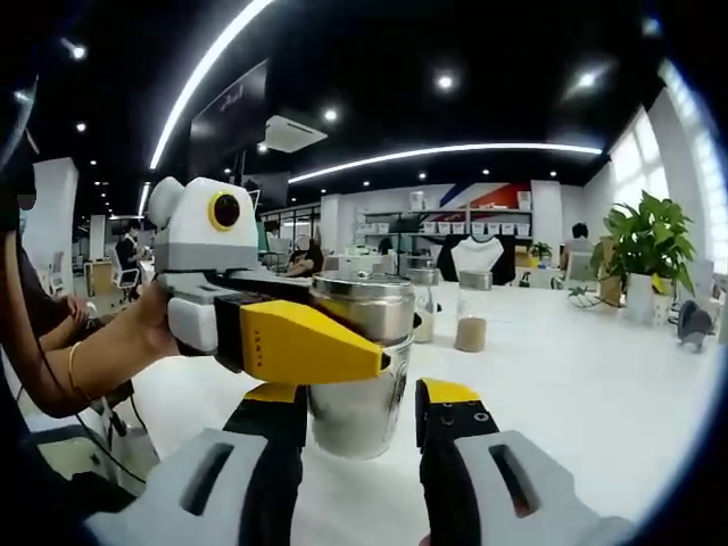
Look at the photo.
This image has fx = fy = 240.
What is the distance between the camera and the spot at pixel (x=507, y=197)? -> 422.6 cm
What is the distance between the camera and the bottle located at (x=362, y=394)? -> 8.2 cm
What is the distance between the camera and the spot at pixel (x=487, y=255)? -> 110.7 cm
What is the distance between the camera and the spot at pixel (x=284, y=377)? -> 6.7 cm
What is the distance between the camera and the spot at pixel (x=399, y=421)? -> 18.8 cm
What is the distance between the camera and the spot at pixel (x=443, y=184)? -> 506.1 cm
